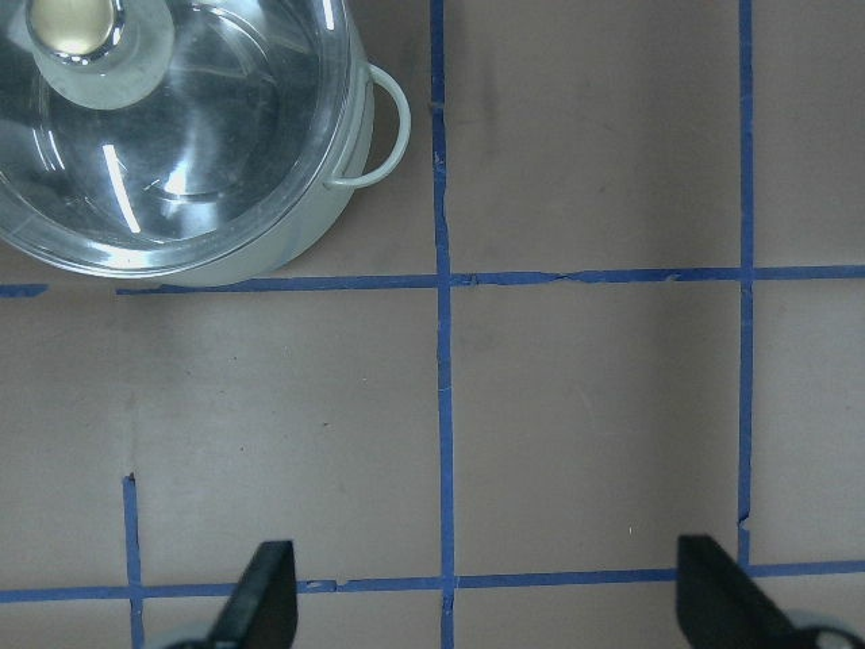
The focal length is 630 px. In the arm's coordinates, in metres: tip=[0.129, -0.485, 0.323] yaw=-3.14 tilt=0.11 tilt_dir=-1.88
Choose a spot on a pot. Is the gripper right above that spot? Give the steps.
Pot: at (310, 223)
Where the gripper would land: (440, 402)
Error right in the picture ≈ -0.082 m
Error up in the picture ≈ 0.124 m
Picture right, in the arm's axes = (cos(yaw), sin(yaw)) = (cos(-3.14), sin(-3.14)) = (-1.000, -0.002)
Picture up, in the arm's axes = (-sin(yaw), cos(yaw)) = (0.002, -1.000)
Move = error right * picture right + error up * picture up = -0.082 * (-1.000, -0.002) + 0.124 * (0.002, -1.000) = (0.082, -0.124) m
Target = tip + move = (0.129, -0.485) + (0.082, -0.124) = (0.211, -0.609) m
Distance to move = sqrt(0.082^2 + (-0.124)^2) = 0.149 m
Lined up (within 0.02 m)? 0.149 >= 0.02, so no
